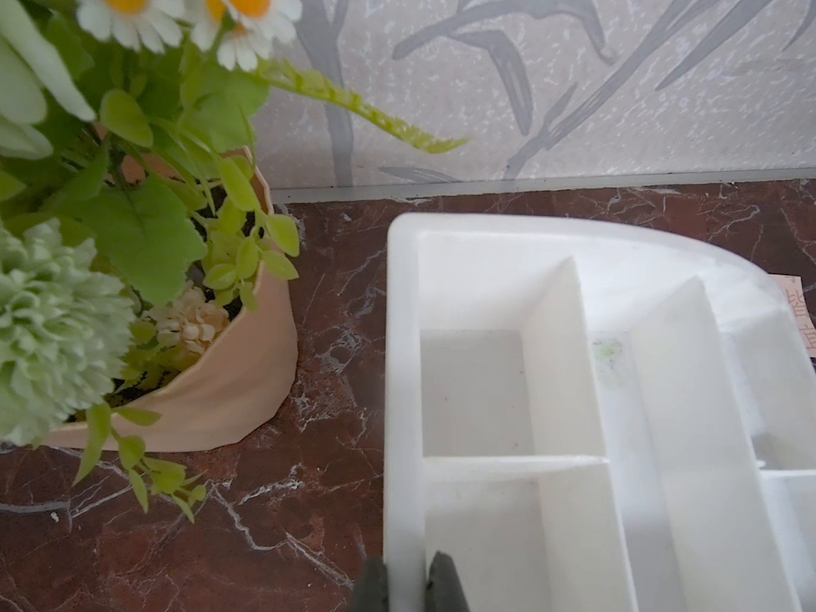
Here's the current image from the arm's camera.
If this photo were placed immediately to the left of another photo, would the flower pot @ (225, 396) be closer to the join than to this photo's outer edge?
no

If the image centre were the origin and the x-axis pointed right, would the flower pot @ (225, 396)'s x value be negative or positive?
negative

